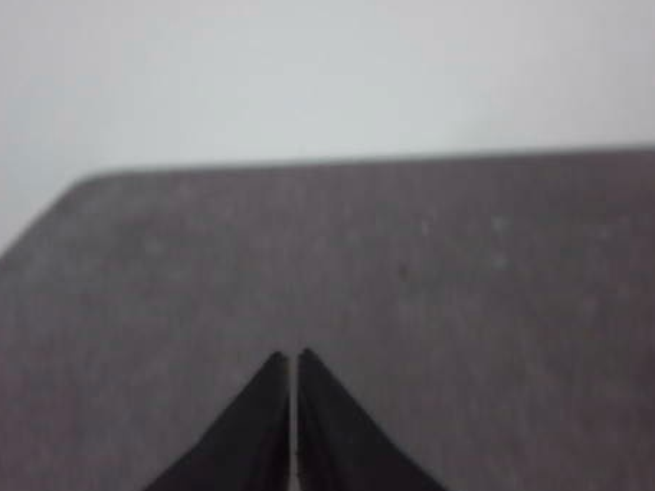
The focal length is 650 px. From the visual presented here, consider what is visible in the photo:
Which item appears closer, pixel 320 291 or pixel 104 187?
pixel 320 291

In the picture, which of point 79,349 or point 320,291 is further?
point 320,291

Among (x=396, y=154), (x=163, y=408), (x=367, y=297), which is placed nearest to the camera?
(x=163, y=408)

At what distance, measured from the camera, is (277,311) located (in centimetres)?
45.9

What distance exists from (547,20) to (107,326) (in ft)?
1.733

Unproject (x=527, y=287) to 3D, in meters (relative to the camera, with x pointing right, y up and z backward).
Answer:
(0.142, -0.029, -0.477)

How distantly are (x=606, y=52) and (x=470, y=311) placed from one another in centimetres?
40.0

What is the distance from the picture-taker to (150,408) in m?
0.372

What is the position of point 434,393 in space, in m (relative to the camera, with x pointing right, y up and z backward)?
(0.059, -0.083, -0.375)

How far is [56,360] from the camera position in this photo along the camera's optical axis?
0.416 meters

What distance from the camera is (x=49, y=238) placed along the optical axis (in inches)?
23.36

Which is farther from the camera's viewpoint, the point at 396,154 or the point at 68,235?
the point at 396,154

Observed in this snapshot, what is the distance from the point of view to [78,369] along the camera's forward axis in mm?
407

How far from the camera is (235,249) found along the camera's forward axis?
1.807ft

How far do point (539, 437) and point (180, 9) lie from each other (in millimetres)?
538

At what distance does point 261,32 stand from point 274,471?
0.638m

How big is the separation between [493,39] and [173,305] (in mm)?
441

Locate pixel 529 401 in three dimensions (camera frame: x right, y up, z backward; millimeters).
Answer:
(109, -84, -368)

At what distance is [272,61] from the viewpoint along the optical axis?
2.263 feet

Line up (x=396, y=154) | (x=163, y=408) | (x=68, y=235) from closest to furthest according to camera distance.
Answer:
(x=163, y=408) → (x=68, y=235) → (x=396, y=154)

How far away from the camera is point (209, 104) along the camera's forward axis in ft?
2.321

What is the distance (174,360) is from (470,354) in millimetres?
182

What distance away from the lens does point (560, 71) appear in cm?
70.2
